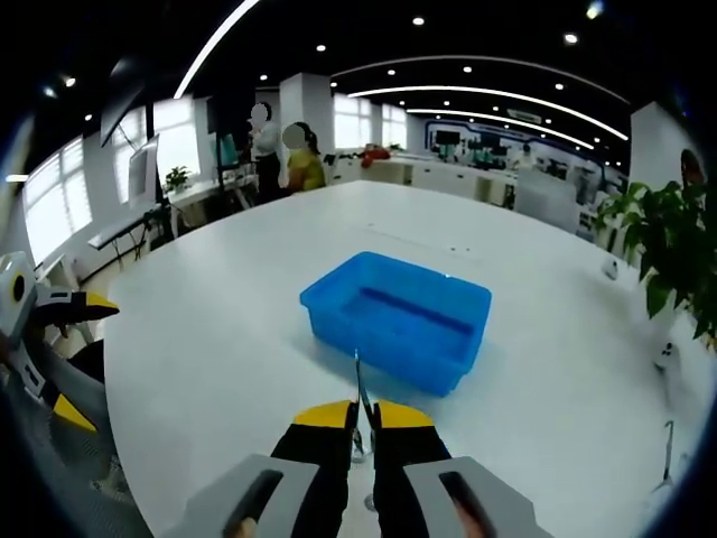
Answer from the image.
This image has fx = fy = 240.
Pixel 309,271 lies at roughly 37 cm from the camera.
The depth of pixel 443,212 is 66 cm.
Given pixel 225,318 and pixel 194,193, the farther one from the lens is pixel 194,193.
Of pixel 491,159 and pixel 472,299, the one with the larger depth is pixel 491,159.
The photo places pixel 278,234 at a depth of 51 cm.
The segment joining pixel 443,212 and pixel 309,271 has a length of 48 cm.
